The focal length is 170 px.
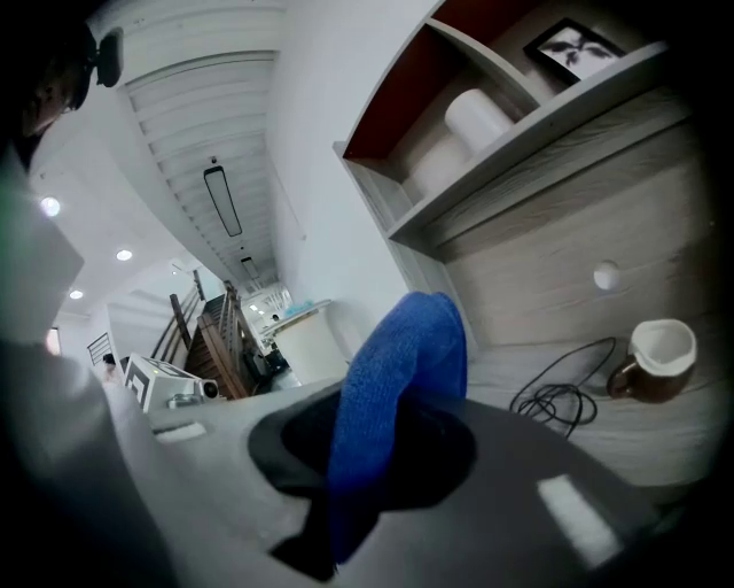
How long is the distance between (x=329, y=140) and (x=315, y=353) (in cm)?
103.6

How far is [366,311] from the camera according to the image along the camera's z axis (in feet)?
3.171

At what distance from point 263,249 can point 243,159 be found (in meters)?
2.262

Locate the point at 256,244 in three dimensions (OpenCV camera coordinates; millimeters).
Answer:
(-2257, -1012, 3039)

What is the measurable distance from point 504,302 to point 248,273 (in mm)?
4954

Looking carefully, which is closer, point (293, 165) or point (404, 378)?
point (404, 378)

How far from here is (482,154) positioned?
0.144m

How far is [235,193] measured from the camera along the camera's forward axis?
5.695ft

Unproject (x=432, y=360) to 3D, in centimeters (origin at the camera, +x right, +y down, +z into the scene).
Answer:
(3.6, 3.7, 9.0)

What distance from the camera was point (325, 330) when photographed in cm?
98.5

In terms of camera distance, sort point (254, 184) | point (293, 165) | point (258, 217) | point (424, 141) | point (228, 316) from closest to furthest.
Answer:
1. point (424, 141)
2. point (293, 165)
3. point (254, 184)
4. point (258, 217)
5. point (228, 316)

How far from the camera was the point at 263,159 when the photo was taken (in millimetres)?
1516

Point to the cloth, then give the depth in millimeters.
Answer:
(396, 391), 71 millimeters

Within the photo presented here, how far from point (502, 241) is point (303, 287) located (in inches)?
82.82

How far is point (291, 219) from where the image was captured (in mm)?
1437

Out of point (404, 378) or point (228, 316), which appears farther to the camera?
point (228, 316)

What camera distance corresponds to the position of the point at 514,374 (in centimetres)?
24.7

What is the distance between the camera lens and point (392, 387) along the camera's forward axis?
71 millimetres
